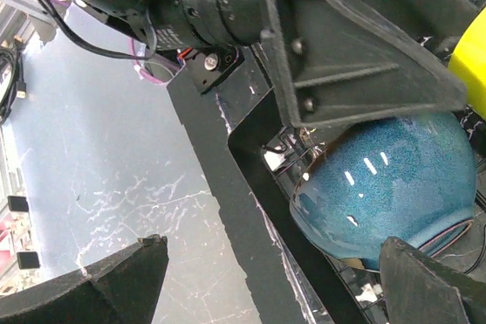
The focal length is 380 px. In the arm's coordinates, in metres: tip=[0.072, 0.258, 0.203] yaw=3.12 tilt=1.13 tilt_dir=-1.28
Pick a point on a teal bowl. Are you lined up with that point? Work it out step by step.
Teal bowl: at (388, 185)
Where the gripper would land if lowered straight down: (350, 247)
Gap right in the picture ≈ 0.027 m
Gap up in the picture ≈ 0.031 m
Picture right, in the arm's axes = (cos(yaw), sin(yaw)) = (cos(3.12), sin(3.12)) = (-1.000, 0.022)
Picture up, in the arm's axes = (-sin(yaw), cos(yaw)) = (-0.022, -1.000)
Move = gap right × picture right + gap up × picture up = 0.027 × (-1.000, 0.022) + 0.031 × (-0.022, -1.000) = (-0.028, -0.030) m
Goal = tip + move = (0.072, 0.258) + (-0.028, -0.030) = (0.044, 0.228) m
Length of the move = √((-0.028)² + (-0.030)²) = 0.041 m
Lined up (within 0.02 m)? 0.041 ≥ 0.02, so no
